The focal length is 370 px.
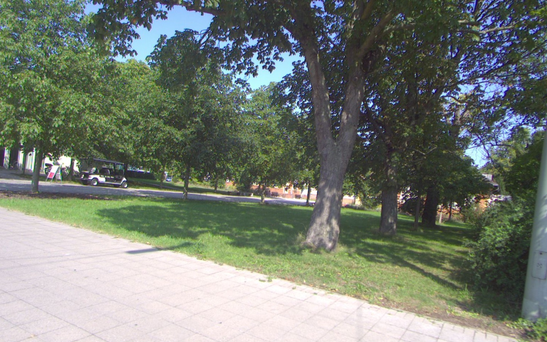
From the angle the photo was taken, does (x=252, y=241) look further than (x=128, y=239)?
Yes

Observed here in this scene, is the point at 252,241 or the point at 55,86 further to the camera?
the point at 55,86

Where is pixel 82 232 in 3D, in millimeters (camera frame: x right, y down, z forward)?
(-3869, 1211, 7547)

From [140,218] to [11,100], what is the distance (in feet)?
22.2

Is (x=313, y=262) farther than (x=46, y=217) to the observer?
No

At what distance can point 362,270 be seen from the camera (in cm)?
655

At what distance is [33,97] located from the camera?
1272cm

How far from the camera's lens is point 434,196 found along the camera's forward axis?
22.9 m

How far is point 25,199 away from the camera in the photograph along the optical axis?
43.6 ft

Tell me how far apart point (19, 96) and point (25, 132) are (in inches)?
60.0

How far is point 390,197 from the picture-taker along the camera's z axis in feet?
42.6

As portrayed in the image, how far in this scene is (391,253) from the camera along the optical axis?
8.75 meters

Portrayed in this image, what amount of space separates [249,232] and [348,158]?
355 cm

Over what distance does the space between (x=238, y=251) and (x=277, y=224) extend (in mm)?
6439

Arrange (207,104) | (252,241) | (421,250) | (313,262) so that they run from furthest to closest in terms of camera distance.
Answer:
(207,104) > (421,250) > (252,241) > (313,262)

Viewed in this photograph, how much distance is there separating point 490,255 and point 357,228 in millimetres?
9391

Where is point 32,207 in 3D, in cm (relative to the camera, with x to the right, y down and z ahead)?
(-693, 101, 1078)

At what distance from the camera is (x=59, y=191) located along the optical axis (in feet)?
62.6

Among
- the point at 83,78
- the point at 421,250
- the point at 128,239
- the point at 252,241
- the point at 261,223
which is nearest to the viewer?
the point at 128,239

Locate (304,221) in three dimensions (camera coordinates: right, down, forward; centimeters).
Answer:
(136, 214, 1617)

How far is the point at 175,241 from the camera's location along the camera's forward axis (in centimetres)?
737

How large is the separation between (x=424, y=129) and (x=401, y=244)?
5.42 meters

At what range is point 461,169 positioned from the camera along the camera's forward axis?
715 inches
